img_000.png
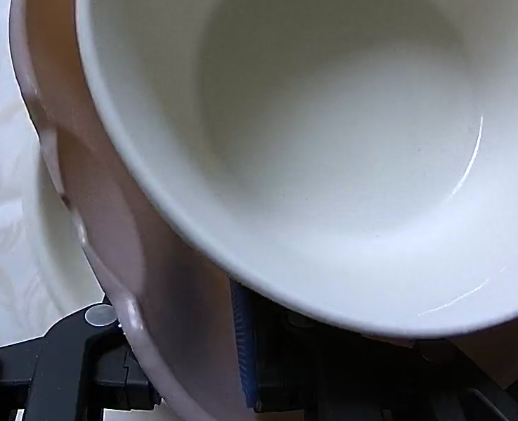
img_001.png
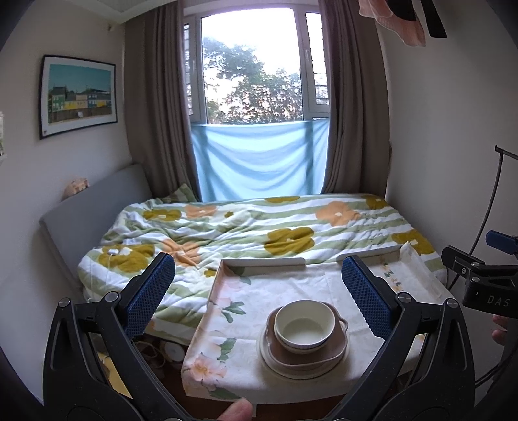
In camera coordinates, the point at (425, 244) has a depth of 77.1 cm.
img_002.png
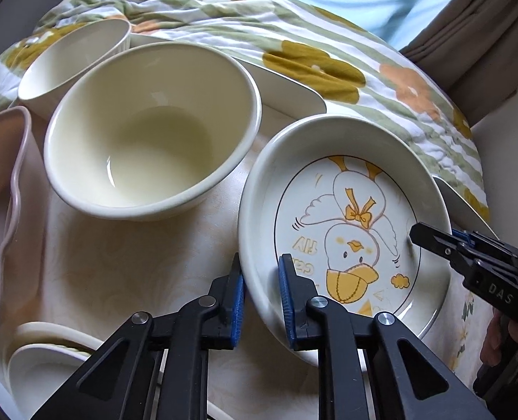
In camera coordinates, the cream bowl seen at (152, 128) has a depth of 12.9 cm.
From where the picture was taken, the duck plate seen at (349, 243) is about 14.4 cm away.
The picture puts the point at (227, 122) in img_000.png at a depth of 10.1 cm.
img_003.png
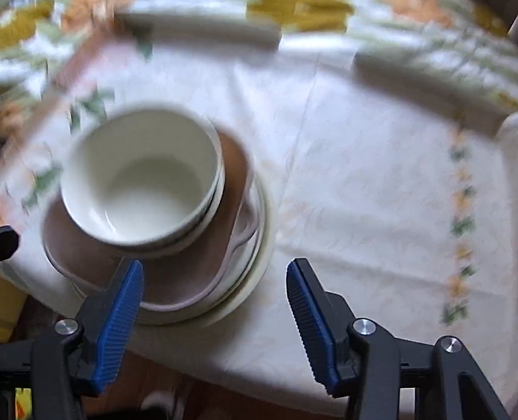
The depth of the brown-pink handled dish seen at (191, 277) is 19.5 cm.
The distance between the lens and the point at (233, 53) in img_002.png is 42.2 cm.
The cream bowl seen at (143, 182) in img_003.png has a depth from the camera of 23.5 cm.
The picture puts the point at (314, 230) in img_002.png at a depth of 14.1 cm.
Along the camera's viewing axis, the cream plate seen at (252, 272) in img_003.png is 23.9 cm out.
